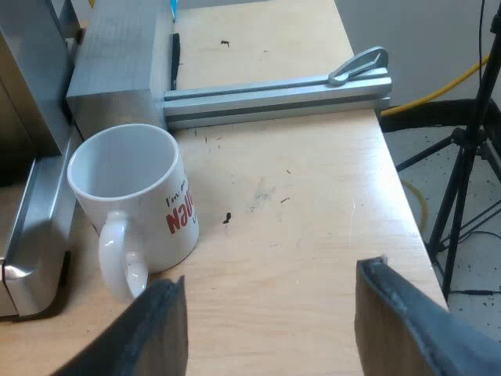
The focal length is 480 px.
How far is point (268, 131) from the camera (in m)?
0.506
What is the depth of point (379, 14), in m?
1.271
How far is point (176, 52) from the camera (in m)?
0.614
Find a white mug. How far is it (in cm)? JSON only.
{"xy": [127, 180], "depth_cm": 41.2}
